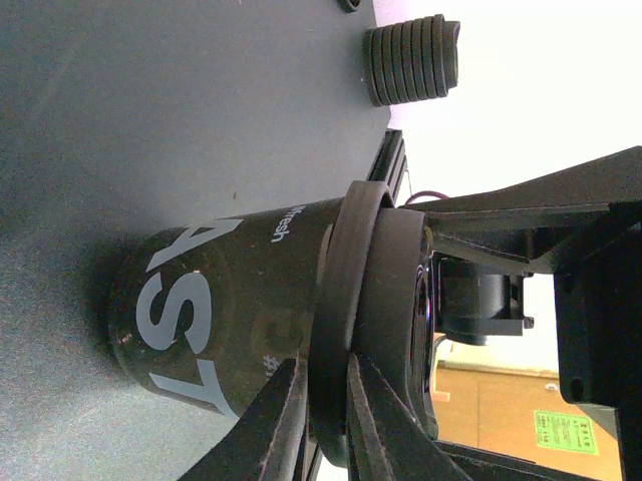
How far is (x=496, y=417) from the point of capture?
3.17m

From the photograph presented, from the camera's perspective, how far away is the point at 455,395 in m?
3.42

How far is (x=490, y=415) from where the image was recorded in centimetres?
319.9

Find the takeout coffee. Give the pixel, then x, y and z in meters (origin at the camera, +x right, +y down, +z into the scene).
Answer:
(217, 312), at (-0.030, 0.020, 0.113)

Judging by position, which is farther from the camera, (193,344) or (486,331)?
(486,331)

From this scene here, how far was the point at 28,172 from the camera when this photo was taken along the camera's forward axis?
4.62 inches

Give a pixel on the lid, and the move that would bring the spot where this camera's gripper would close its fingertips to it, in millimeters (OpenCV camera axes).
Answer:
(386, 331), offset (14, -12, -3)

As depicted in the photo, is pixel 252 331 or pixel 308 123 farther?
pixel 308 123

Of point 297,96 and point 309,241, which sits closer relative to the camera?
point 309,241

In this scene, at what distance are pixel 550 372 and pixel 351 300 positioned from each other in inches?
154.58

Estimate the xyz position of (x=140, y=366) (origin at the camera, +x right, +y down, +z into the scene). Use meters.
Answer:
(-0.061, 0.042, 0.132)

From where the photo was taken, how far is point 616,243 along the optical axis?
128mm

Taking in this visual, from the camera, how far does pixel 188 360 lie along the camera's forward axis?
4.63 inches

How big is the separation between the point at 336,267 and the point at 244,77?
0.17 metres

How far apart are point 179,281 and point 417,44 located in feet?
1.33

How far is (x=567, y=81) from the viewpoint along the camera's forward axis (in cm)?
53.6

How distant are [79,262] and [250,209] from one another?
0.11 m

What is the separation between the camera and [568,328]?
14.8 cm

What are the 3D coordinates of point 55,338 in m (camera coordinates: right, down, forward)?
(-0.085, 0.030, 0.125)
